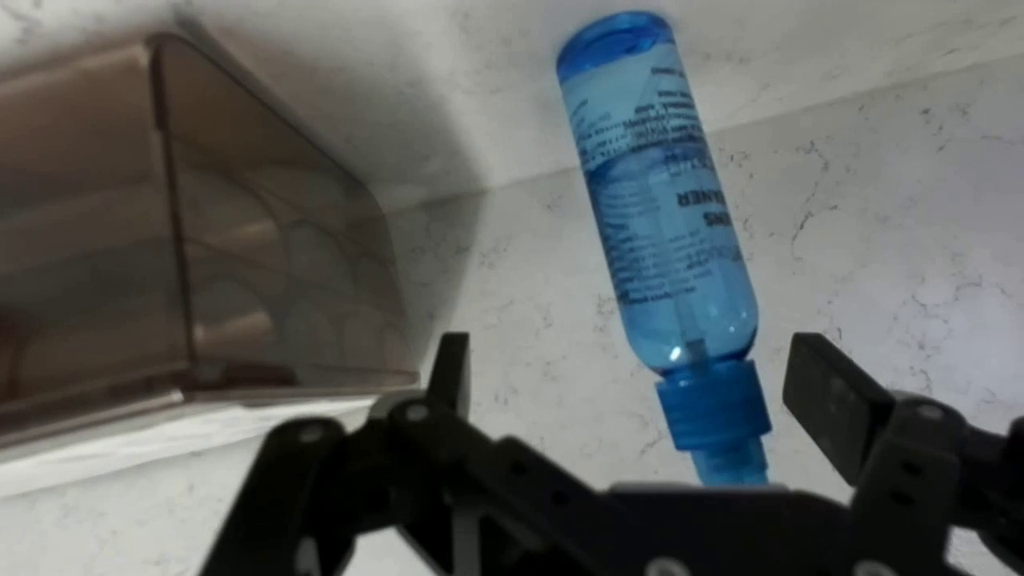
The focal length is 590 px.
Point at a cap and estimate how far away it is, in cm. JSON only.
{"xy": [715, 403], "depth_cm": 13.4}
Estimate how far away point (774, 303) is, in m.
0.223
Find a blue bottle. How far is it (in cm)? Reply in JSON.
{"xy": [669, 232], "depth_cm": 13.6}
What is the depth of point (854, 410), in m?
0.128
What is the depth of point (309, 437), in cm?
10.4
